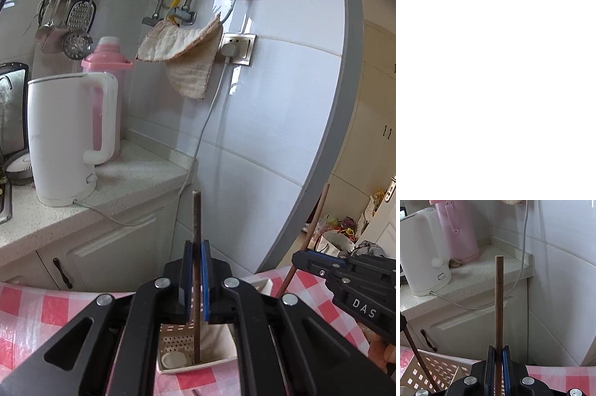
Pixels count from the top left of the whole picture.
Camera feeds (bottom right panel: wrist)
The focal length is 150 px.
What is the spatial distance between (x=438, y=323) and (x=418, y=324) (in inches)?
2.78

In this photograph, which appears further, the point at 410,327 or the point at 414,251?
the point at 410,327

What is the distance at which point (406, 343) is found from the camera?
0.477 m

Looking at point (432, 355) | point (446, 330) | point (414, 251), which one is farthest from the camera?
point (446, 330)

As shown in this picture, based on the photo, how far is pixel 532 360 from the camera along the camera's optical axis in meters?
0.788

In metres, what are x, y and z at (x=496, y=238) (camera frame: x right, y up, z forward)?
(-0.006, 0.286, 0.697)

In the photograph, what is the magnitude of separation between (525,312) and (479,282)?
0.907 feet

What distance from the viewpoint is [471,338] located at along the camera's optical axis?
1.946 feet

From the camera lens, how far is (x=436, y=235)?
13.49 inches

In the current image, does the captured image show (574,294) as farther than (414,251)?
No

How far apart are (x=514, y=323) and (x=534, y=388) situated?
0.584 metres

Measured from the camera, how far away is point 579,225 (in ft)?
0.827

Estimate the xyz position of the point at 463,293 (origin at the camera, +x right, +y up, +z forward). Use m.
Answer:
(-0.102, 0.013, 0.448)

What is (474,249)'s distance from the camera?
0.595 metres

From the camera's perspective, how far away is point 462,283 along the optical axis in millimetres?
456

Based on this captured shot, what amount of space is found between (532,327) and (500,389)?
0.563 m

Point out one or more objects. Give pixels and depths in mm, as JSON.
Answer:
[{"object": "basket", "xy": [440, 363], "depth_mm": 200}]

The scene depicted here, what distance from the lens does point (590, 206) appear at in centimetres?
20.4
